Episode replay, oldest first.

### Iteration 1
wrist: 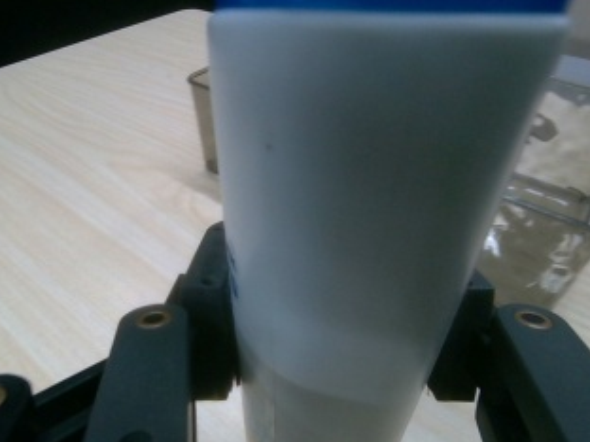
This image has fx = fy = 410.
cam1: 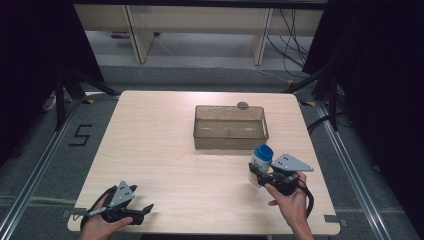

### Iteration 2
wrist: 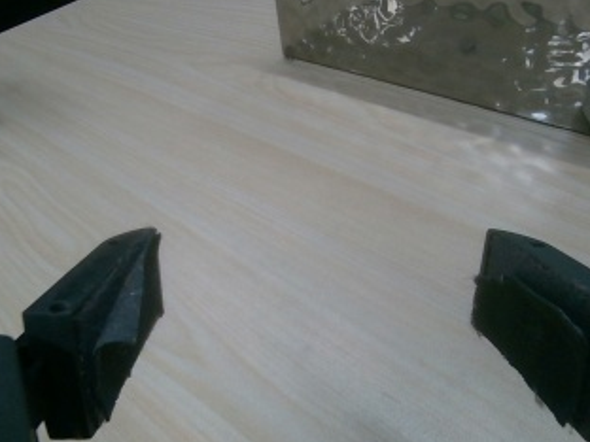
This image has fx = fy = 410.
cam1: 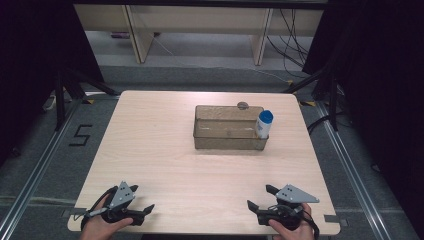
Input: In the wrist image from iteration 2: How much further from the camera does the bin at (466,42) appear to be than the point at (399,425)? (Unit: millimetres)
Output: 94 millimeters.
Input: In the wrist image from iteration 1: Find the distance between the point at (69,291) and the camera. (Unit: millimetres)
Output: 244 millimeters.
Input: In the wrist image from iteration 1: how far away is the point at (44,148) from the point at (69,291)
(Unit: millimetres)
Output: 180 millimeters.
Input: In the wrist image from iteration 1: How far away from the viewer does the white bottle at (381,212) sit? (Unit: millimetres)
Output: 49 millimeters.
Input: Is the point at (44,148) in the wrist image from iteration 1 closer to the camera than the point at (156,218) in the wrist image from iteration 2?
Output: No.
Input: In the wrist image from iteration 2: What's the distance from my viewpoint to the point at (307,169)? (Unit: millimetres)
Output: 246 millimeters.
